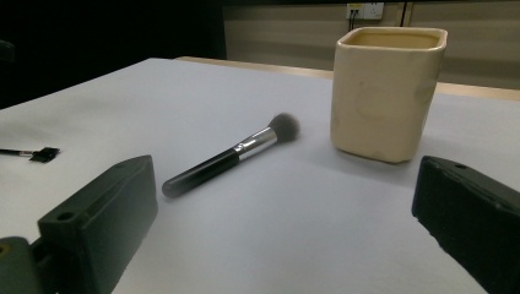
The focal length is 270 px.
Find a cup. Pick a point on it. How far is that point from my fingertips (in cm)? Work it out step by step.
Where the fingertips would meet: at (280, 161), depth ≈ 11.2 cm
Cup: at (389, 58), depth ≈ 20.3 cm
Ahead = object depth - fingertip depth = 20.3 - 11.2 = 9.1 cm
Right of the fingertips ≈ 9.1 cm
Down from the fingertips ≈ -7.4 cm
Total distance = √(ahead² + right² + down²) = √(9.1² + 9.1² + (-7.4)²) = 14.8 cm
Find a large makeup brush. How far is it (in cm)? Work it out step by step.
Location: (280, 131)
Edges: (168, 196), (296, 121)
Apparent size = √((296 - 168)² + (196 - 121)²) = 148 px
Physical size ≈ 15.5 cm
Depth = focal length · physical size / apparent size = 270 · 15.5 / 148 = 28.3 cm
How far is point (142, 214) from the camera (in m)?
0.079
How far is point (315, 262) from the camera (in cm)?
17.7
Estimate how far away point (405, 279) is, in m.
0.162
